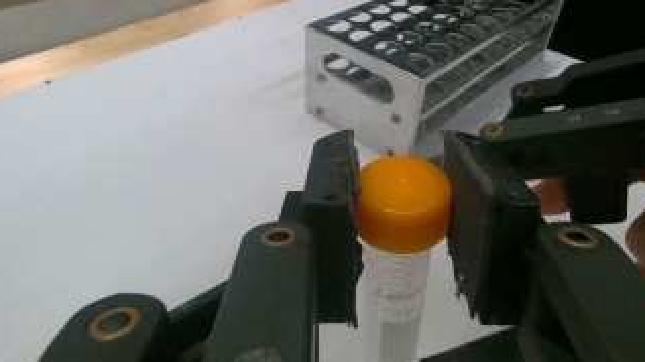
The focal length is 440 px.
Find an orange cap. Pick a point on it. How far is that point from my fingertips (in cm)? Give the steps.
Where the fingertips would meet: at (393, 170), depth ≈ 11.2 cm
Orange cap: at (403, 204), depth ≈ 9.1 cm
Forward = object depth − fingertip depth = 9.1 − 11.2 = -2.1 cm
Right of the fingertips ≈ 0.0 cm
Down from the fingertips ≈ 0.7 cm
Straight-line distance = √(forward² + right² + down²) = √((-2.1)² + 0.0² + 0.7²) = 2.2 cm
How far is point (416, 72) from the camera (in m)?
0.276
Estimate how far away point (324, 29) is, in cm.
31.4
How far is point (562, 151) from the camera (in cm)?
13.6
